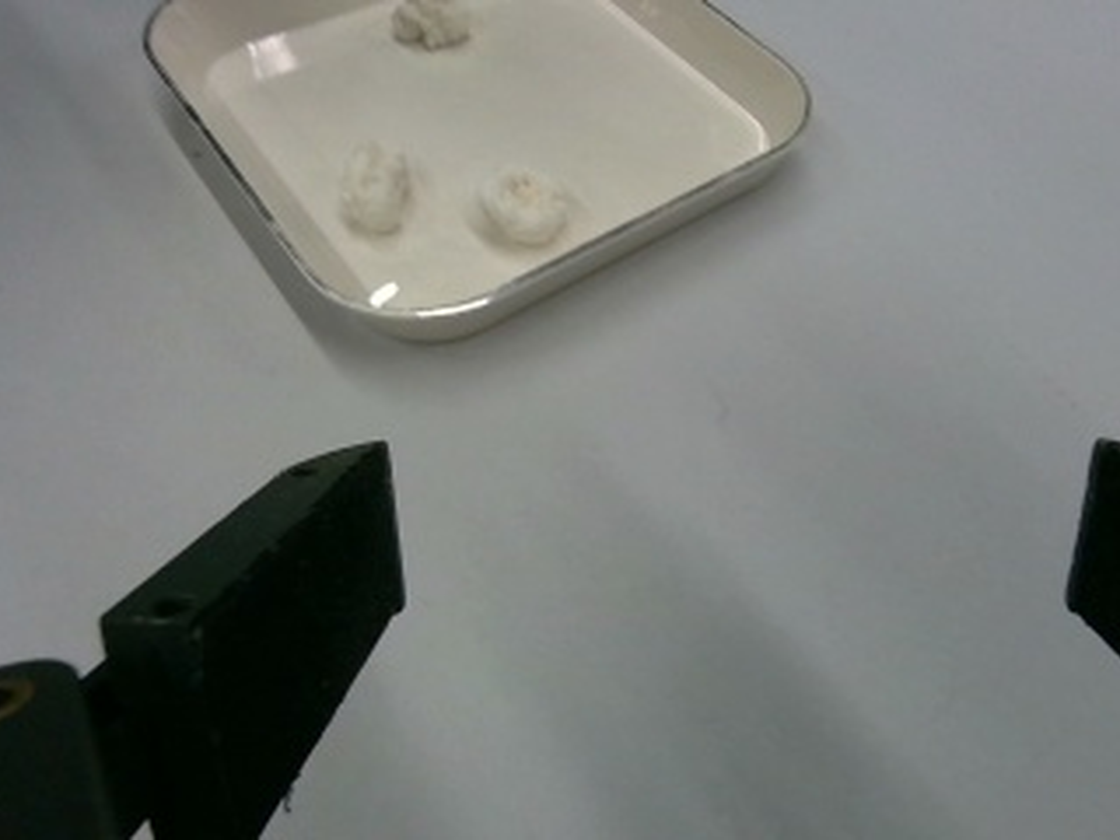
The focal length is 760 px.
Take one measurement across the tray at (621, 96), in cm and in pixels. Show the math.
Real span: about 15.6 cm
Edges: (204, 169), (771, 169)
Span in pixels = 771 - 204 = 567 px
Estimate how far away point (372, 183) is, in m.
0.193
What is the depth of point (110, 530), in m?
0.152
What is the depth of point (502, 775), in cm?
13.5
